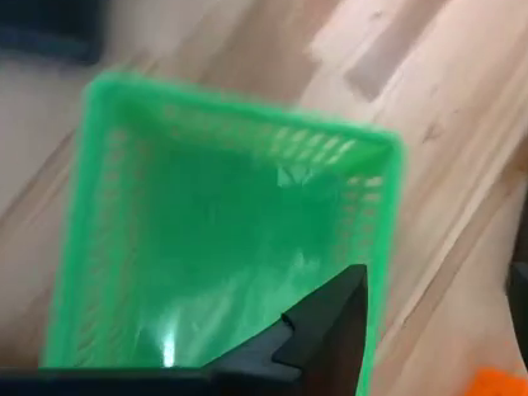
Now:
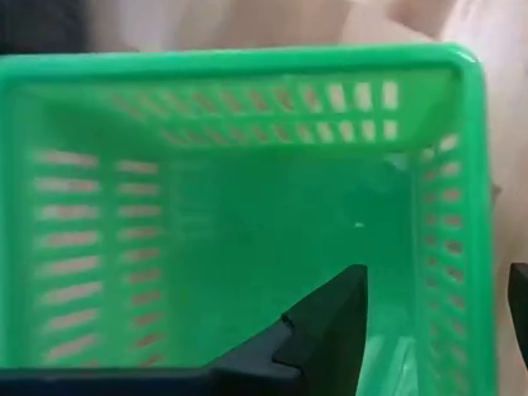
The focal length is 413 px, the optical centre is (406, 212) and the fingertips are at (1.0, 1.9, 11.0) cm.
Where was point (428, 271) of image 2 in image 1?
[339, 257]
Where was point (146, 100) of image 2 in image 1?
[180, 113]
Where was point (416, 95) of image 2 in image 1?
[361, 150]
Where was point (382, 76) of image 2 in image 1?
[347, 139]
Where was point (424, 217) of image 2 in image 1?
[342, 220]
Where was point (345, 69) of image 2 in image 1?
[330, 131]
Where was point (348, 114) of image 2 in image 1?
[313, 148]
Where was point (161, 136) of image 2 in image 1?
[167, 129]
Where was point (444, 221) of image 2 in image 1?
[359, 227]
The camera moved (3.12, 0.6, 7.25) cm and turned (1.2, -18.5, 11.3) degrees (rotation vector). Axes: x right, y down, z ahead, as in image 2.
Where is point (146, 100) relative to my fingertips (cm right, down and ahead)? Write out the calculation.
Same point in image 1: (180, 113)
Lens distortion: small
Corrected for the turn = (180, 113) rotated by (-1.2, 18.5, -11.3) degrees = (320, 161)
Disparity in x = 320 - 146 = 174 px
Pixels from centre = 320 - 406 = -86 px
Depth = (focal length * move right - pixels from centre * move ahead) / disparity = (413 * 3.12 - (-86) * 7.25) / 174 = (1288.56 - (-623.5)) / 174 = 1912.06 / 174 = 11.0 cm
Right of the camera = (x - centre x) * depth / focal length = (146 - 406) * 11.0 / 413 = -6.9 cm
Down from the camera = (y - centre y) * depth / focal length = (100 - 212) * 11.0 / 413 = -3.0 cm
From the fingertips = (right, down, depth) - fingertips = (-6.9, -3.0, 11.0) - (1.0, 1.9, 11.0) = (-7.9, -4.9, 0.0) cm
Between the fingers? no
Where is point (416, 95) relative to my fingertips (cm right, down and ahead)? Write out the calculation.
Same point in image 1: (361, 150)
Lens distortion: small
Corrected for the turn = (361, 150) rotated by (-1.2, 18.5, -11.3) degrees = (484, 155)
Disparity in x = 484 - 416 = 68 px
Pixels from centre = 484 - 406 = 78 px
Depth = (focal length * move right - pixels from centre * move ahead) / disparity = (413 * 3.12 - 78 * 7.25) / 68 = (1288.56 - 565.5) / 68 = 723.06 / 68 = 10.6 cm
Right of the camera = (x - centre x) * depth / focal length = (416 - 406) * 10.6 / 413 = 0.3 cm
Down from the camera = (y - centre y) * depth / focal length = (95 - 212) * 10.6 / 413 = -3.0 cm
From the fingertips = (right, down, depth) - fingertips = (0.3, -3.0, 10.6) - (1.0, 1.9, 11.0) = (-0.7, -4.9, -0.4) cm
Between the fingers? no
